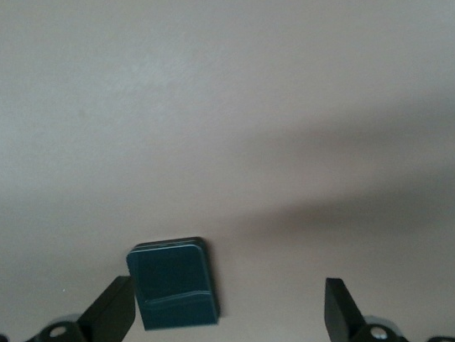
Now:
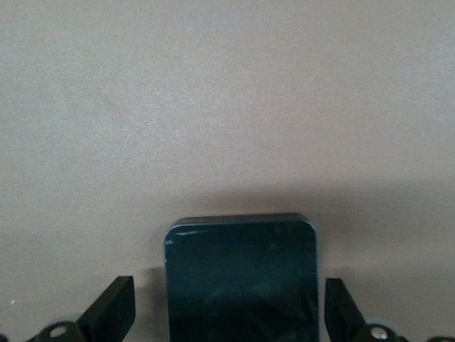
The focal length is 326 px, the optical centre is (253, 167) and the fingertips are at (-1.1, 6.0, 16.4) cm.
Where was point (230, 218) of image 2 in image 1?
[176, 242]
